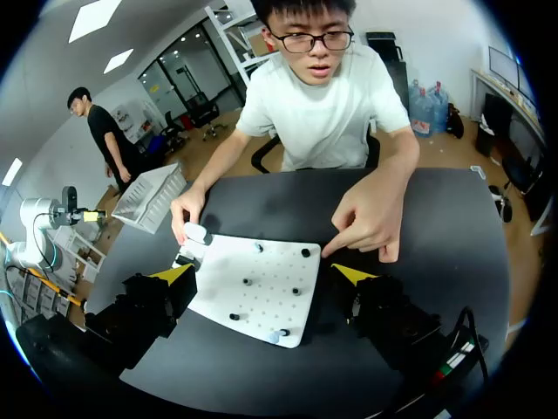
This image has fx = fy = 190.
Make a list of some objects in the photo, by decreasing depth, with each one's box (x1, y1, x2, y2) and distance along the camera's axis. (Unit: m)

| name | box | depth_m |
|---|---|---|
| black office chair | [160, 111, 185, 138] | 3.543 |
| black office chair | [186, 92, 228, 141] | 2.989 |
| white plastic basket | [112, 163, 187, 234] | 0.657 |
| white perforated board | [180, 235, 321, 348] | 0.259 |

